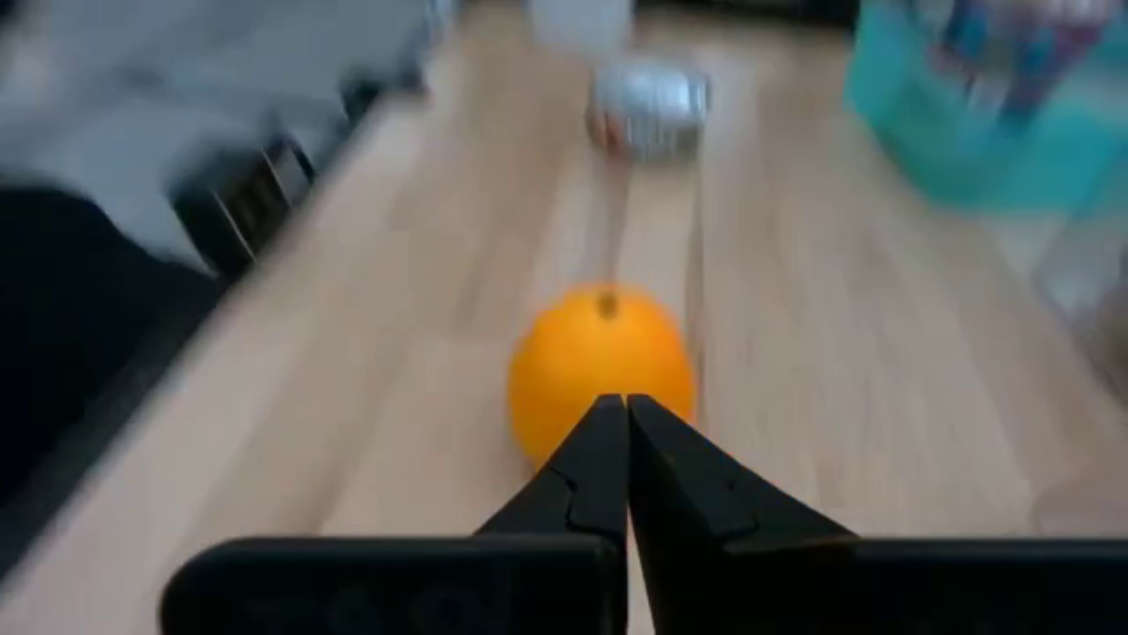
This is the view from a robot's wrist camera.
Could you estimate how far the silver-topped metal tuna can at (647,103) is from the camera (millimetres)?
Around 374 mm.

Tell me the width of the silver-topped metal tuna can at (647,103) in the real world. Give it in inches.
Something like 3.0 in.

